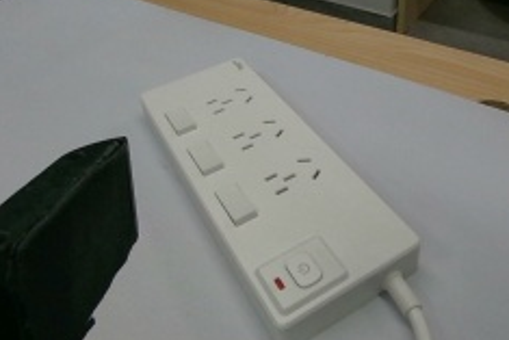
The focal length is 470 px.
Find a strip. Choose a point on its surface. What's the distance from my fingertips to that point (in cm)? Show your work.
Where the fingertips would meet: pixel (335, 152), depth ≈ 11.2 cm
Strip: pixel (273, 191), depth ≈ 26.9 cm
Ahead = object depth - fingertip depth = 26.9 - 11.2 = 15.7 cm
Right of the fingertips ≈ -2.3 cm
Down from the fingertips ≈ 3.1 cm
Straight-line distance = √(ahead² + right² + down²) = √(15.7² + (-2.3)² + 3.1²) = 16.2 cm
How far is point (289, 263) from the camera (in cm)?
23.2
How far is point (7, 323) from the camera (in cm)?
6.0
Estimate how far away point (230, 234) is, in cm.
24.9
